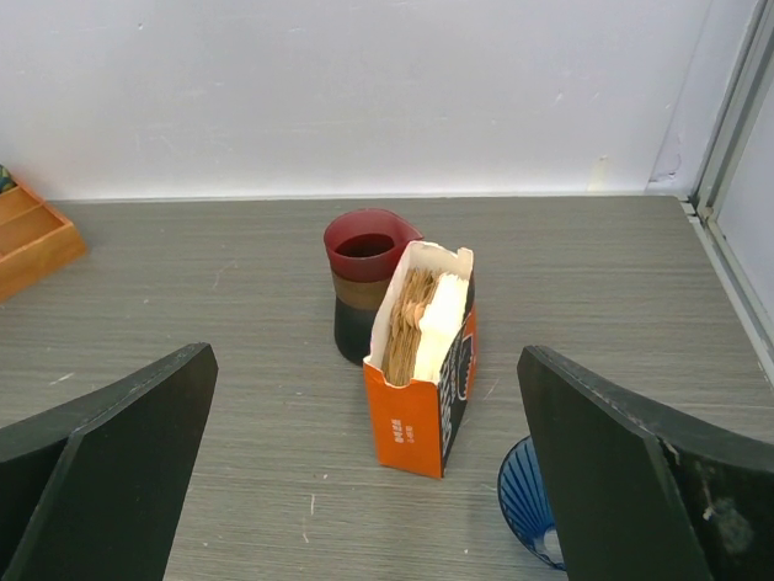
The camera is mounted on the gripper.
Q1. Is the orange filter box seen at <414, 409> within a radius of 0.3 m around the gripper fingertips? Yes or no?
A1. Yes.

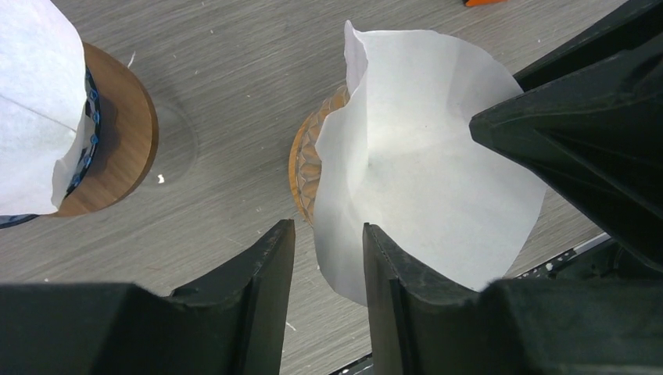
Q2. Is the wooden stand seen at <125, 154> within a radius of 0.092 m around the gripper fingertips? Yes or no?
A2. No.

